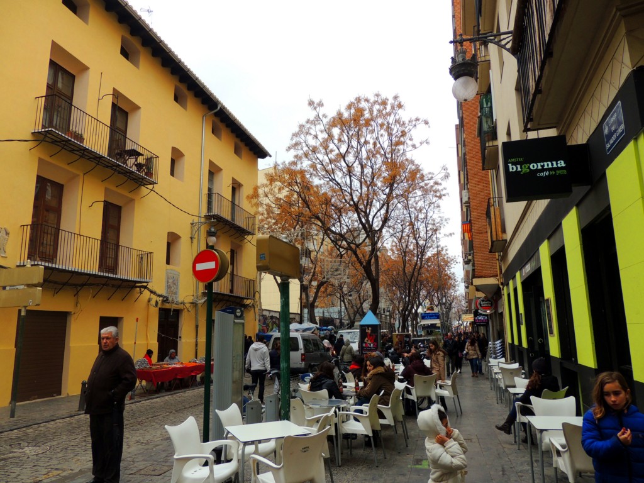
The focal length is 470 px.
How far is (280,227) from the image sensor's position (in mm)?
25094

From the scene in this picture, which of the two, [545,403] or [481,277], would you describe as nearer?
[545,403]

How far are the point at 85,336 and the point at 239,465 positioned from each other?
11.9m

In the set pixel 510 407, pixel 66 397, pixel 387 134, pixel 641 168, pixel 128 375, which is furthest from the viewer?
pixel 387 134

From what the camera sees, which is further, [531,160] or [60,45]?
[60,45]

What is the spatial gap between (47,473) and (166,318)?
13.7 metres

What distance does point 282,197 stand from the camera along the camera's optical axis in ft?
87.7

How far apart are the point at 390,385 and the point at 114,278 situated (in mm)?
11243

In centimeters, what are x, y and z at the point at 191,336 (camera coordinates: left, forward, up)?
(594, 2128, -434)

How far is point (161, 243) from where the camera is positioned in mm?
19562

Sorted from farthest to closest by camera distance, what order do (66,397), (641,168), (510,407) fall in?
(66,397)
(510,407)
(641,168)

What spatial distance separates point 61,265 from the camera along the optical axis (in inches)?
550

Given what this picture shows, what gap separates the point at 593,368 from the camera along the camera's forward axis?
638cm

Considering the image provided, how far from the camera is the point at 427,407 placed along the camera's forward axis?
1091 centimetres

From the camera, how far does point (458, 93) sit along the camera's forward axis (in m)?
7.34

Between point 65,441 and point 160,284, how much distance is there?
11037 millimetres

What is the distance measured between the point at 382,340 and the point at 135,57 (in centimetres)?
1848

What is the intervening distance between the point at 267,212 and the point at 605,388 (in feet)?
75.9

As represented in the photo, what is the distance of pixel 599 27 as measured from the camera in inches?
181

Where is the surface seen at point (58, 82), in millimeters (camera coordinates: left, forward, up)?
(8522, 15102, 5150)

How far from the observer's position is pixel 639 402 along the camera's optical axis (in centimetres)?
450

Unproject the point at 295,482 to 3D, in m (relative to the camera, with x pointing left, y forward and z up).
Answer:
(0.24, 4.21, -2.17)
